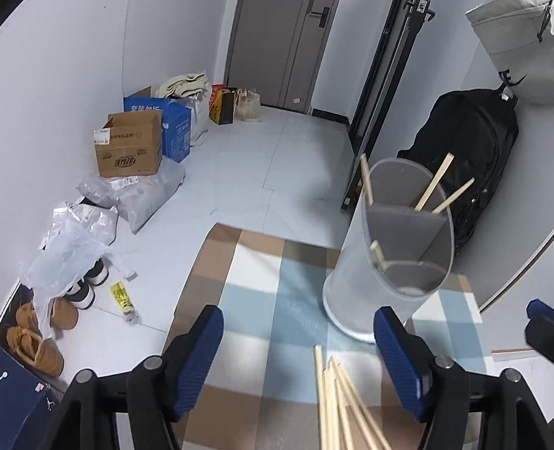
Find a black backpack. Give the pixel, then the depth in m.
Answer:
(478, 157), 0.356 m

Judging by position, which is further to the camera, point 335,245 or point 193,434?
point 335,245

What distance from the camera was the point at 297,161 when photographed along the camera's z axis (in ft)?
5.000

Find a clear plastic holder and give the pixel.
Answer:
[386, 250]

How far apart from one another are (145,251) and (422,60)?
4.540ft

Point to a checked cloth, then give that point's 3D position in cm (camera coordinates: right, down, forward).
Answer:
(256, 296), at (-2.5, 8.4, 29.7)

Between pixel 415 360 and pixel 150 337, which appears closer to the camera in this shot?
pixel 415 360

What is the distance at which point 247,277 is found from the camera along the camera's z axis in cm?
31.6

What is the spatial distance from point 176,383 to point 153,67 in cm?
155.7

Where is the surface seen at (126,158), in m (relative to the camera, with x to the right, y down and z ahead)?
(-0.597, -0.272, 0.879)

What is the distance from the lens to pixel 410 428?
7.29 inches

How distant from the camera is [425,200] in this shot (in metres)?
0.245

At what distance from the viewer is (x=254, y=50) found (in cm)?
200.1

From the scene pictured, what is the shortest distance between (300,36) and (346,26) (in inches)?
16.43

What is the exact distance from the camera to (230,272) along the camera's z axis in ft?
1.042

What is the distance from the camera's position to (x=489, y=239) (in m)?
0.422

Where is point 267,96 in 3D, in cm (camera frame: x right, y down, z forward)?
(-11.4, -125.9, 230.8)

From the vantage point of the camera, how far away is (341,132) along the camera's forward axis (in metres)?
2.129

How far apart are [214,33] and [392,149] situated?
1.789m

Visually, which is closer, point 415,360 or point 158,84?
point 415,360
